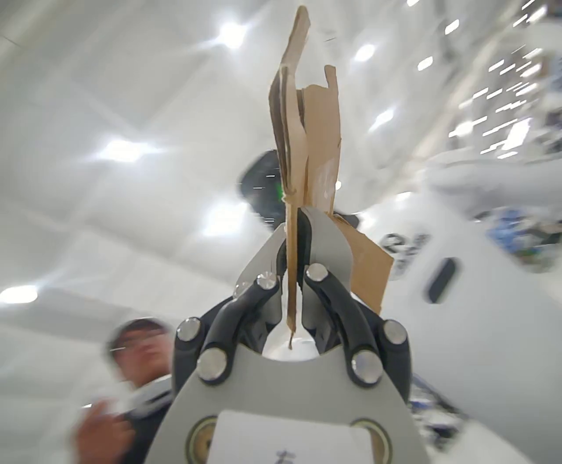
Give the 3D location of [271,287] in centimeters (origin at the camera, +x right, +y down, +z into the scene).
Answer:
(-0.6, 2.5, 8.5)

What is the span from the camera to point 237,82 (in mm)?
3196

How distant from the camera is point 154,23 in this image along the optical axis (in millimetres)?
2490

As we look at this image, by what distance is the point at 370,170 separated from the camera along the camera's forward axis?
445.3 cm

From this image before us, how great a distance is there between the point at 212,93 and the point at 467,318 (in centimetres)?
385.7

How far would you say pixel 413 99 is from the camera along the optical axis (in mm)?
4239

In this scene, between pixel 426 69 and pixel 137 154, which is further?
pixel 426 69

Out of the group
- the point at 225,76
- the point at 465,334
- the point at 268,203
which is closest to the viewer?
the point at 465,334

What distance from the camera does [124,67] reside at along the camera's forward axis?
260.3 centimetres

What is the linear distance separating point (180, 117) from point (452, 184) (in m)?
3.766

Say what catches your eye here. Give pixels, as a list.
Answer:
- carton (309, 132)

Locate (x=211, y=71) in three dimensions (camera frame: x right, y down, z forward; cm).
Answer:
(-112.2, -227.5, 300.8)

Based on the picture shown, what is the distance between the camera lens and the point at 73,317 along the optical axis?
130.18 inches

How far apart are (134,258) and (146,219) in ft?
2.805

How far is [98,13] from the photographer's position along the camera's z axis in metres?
2.221

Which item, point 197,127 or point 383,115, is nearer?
point 197,127

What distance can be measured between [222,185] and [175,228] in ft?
4.134

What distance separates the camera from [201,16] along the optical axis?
2.648 metres
